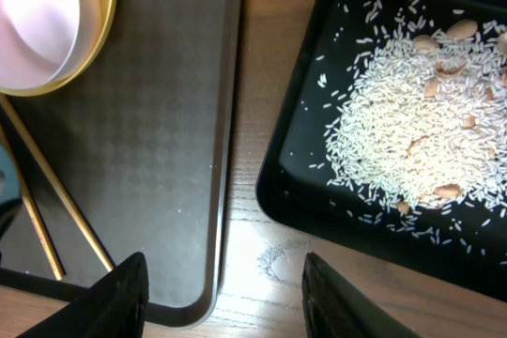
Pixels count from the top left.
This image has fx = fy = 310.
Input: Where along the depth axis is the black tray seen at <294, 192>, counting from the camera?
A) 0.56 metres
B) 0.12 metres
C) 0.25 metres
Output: C
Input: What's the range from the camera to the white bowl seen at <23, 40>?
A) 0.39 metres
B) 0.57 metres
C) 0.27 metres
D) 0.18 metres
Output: C
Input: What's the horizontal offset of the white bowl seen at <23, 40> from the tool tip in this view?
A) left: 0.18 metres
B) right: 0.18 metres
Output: A
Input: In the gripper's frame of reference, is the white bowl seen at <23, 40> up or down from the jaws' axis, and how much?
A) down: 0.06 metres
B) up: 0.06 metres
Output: B
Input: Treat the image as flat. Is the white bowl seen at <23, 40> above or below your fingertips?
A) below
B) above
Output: B
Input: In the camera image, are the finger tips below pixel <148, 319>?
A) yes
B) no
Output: B
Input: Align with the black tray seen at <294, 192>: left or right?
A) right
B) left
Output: A
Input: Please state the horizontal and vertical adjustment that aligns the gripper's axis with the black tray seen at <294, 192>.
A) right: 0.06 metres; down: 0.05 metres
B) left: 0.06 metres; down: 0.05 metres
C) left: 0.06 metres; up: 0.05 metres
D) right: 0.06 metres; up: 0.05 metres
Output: A
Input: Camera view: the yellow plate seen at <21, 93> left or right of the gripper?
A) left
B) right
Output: A
